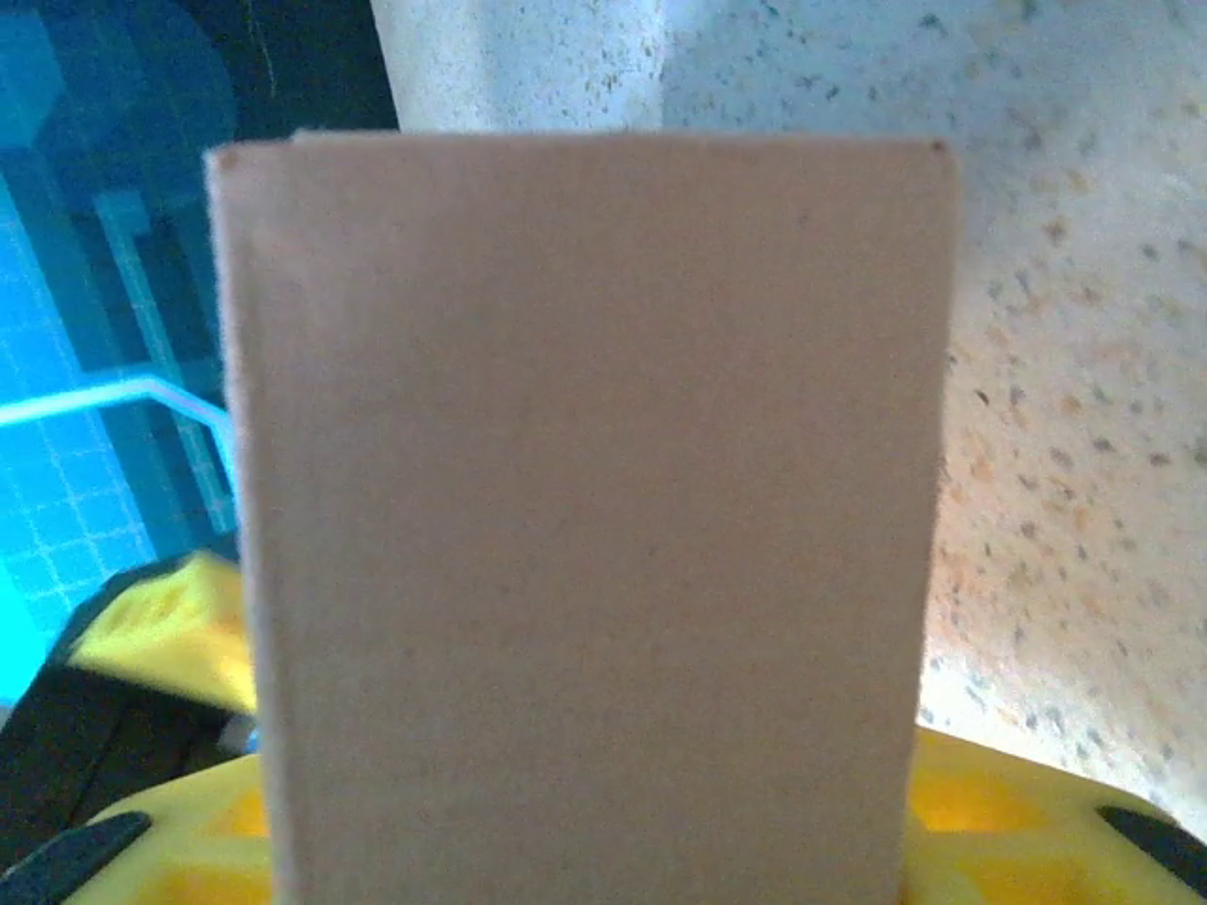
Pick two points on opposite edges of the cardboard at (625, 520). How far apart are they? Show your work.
Real span ≈ 4.5 cm
Edge pixels: (244, 520), (930, 520)
Span in the image = 930 − 244 = 686 px
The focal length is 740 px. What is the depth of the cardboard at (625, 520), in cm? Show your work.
Distance from the camera = focal length × real span ÷ span in the image = 740 × 4.5 ÷ 686 = 4.9 cm
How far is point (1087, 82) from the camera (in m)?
0.076
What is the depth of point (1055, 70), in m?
0.079
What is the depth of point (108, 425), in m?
0.619
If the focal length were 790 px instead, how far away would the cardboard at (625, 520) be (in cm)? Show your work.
Distance from the camera = focal length × real span ÷ span in the image = 790 × 4.5 ÷ 686 = 5.2 cm
